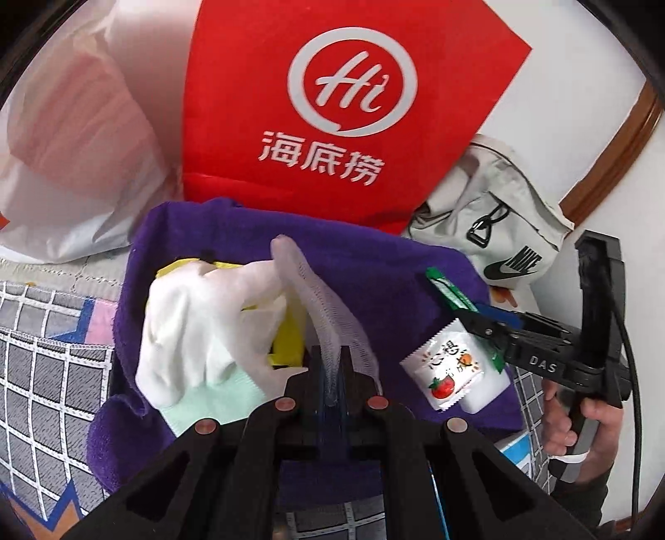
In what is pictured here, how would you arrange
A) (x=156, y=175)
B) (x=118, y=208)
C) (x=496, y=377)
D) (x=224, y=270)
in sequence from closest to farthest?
(x=224, y=270) < (x=118, y=208) < (x=156, y=175) < (x=496, y=377)

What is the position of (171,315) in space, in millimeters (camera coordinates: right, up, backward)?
(-75, -12, -105)

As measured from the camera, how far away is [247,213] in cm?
19.0

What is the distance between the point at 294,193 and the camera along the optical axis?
202mm

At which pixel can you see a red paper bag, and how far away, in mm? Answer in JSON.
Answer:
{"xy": [345, 108], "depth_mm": 141}

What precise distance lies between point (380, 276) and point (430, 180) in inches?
4.14

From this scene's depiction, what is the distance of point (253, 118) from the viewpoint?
0.142 m

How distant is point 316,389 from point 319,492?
90mm

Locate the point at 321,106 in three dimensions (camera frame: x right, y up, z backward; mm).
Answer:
(-4, 122, -139)

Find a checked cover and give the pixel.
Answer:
(46, 357)

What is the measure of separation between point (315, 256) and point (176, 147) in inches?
6.59

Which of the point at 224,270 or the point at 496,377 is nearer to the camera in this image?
the point at 224,270

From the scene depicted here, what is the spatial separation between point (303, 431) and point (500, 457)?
60 millimetres

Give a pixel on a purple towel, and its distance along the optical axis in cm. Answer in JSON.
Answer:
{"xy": [374, 266], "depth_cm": 25.1}

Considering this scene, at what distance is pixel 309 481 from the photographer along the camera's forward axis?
0.406ft

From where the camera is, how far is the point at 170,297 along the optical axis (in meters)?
0.105

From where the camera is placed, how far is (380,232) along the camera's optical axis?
0.236 meters

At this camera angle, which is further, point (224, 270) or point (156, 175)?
point (156, 175)

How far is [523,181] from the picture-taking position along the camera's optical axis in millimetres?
212

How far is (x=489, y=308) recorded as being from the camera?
228 mm

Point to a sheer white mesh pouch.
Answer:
(320,299)

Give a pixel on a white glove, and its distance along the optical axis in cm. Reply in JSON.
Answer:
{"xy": [200, 324], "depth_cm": 11.0}
